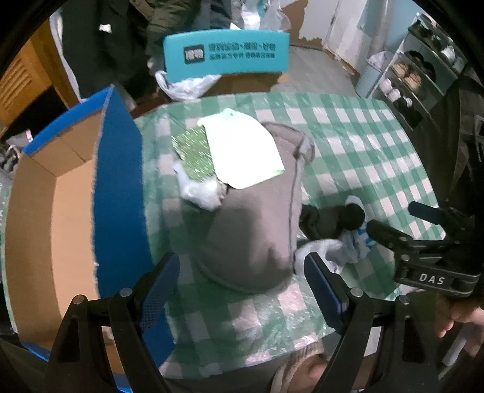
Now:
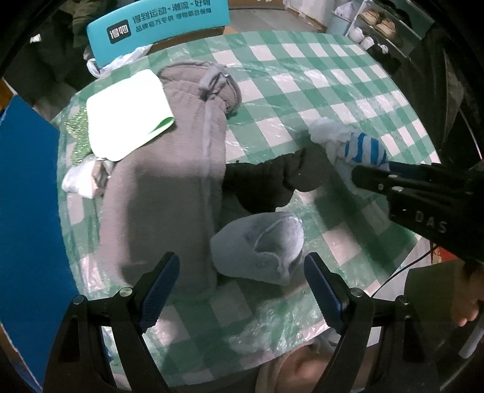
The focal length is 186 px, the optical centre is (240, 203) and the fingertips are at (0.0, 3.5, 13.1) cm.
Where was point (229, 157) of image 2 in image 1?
[302, 199]
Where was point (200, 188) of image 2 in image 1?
[290, 219]
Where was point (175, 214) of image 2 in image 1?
[275, 234]
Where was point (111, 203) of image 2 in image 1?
[229, 218]
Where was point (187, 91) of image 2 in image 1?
[285, 148]
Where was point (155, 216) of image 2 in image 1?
[263, 233]
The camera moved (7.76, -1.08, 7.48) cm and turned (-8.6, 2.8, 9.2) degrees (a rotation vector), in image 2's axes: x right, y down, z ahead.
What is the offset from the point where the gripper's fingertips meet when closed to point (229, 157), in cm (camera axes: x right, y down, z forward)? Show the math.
In image 1: (302, 199)
Lens distortion: small
With the camera's turn undone = (302, 199) rotated by (8.6, -2.8, -9.2) degrees = (289, 162)
Shift in x = 289 - 229 = 60 px
Pixels from centre = 289 - 240 = 49 px
Depth = (focal length · move right - pixels from centre · move ahead) / shift = (186 · 7.76 - 49 · 7.48) / 60 = (1443.36 - 366.52) / 60 = 1076.84 / 60 = 17.9 cm
Right of the camera = (x - centre x) · depth / focal length = (229 - 240) · 17.9 / 186 = -1.1 cm
Down from the camera = (y - centre y) · depth / focal length = (157 - 203) · 17.9 / 186 = -4.4 cm
Offset = (right, down, depth) - fingertips = (-1.1, -4.4, 17.9) - (0.0, 3.5, 13.1) = (-1.1, -7.9, 4.8) cm
Between the fingers? no
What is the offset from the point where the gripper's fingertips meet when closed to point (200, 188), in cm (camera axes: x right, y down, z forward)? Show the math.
In image 1: (290, 219)
Lens distortion: small
With the camera's turn undone = (290, 219) rotated by (8.6, -2.8, -9.2) degrees = (280, 184)
Shift in x = 280 - 200 = 80 px
Pixels from centre = 280 - 240 = 40 px
Depth = (focal length · move right - pixels from centre · move ahead) / shift = (186 · 7.76 - 40 · 7.48) / 80 = (1443.36 - 299.2) / 80 = 1144.16 / 80 = 14.3 cm
Right of the camera = (x - centre x) · depth / focal length = (200 - 240) · 14.3 / 186 = -3.1 cm
Down from the camera = (y - centre y) · depth / focal length = (188 - 203) · 14.3 / 186 = -1.2 cm
Offset = (right, down, depth) - fingertips = (-3.1, -1.2, 14.3) - (0.0, 3.5, 13.1) = (-3.1, -4.7, 1.2) cm
Between the fingers? no
